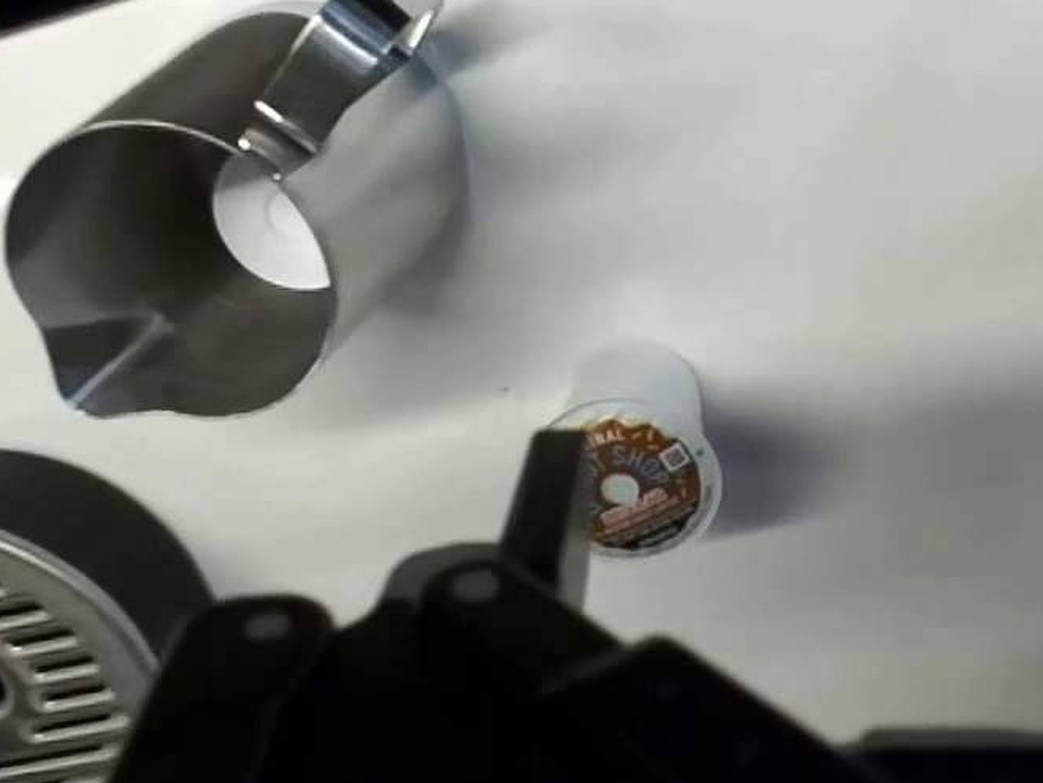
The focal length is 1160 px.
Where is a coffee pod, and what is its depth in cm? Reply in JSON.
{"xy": [644, 487], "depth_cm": 29.3}
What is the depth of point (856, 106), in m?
0.293
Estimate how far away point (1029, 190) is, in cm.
30.0
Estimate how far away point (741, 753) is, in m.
0.086
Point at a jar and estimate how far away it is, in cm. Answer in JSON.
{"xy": [393, 171], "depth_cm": 25.8}
